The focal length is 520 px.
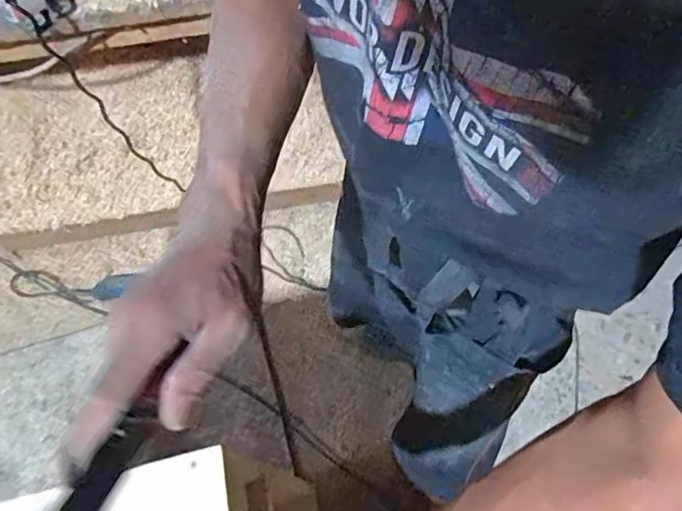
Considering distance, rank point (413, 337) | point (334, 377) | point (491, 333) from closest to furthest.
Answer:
1. point (491, 333)
2. point (413, 337)
3. point (334, 377)

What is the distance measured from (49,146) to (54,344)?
501 millimetres

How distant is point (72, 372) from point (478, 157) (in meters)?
1.353

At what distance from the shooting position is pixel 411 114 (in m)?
0.305

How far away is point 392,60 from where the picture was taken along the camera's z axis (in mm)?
273

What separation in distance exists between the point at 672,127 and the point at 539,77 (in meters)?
0.051

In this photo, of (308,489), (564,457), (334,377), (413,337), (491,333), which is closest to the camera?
(564,457)

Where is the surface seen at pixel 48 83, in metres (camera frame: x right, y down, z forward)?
(-0.667, -0.398, 1.222)

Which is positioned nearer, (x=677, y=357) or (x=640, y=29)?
(x=640, y=29)

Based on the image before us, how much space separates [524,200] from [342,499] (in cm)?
110.1

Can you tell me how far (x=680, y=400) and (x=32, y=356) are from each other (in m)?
1.490

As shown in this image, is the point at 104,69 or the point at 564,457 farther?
the point at 104,69

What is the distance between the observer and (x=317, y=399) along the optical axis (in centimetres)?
129.7

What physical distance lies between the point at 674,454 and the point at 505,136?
7.14 inches

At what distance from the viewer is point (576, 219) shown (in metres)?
0.247

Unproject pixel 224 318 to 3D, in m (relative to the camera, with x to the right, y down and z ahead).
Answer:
(-0.069, 0.037, 0.324)

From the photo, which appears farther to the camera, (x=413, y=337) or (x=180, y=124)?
(x=180, y=124)

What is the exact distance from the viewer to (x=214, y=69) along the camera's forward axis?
396 millimetres

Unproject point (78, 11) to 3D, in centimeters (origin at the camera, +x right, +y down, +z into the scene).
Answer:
(-40.1, -37.8, 81.3)

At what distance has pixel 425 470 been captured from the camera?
0.769 metres

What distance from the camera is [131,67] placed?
1231mm

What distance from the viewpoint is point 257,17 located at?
38.5cm

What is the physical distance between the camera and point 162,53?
1234mm
